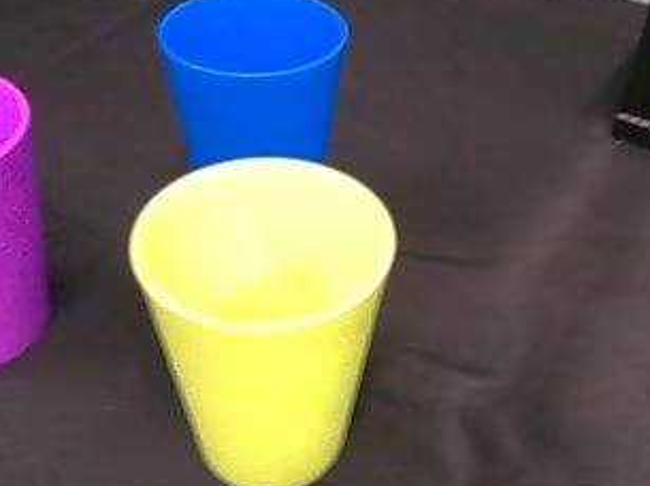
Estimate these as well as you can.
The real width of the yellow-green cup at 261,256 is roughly 5.8 centimeters.
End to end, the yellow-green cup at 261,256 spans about 9.0 centimeters.
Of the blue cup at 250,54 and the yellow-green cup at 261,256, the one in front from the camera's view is the yellow-green cup.
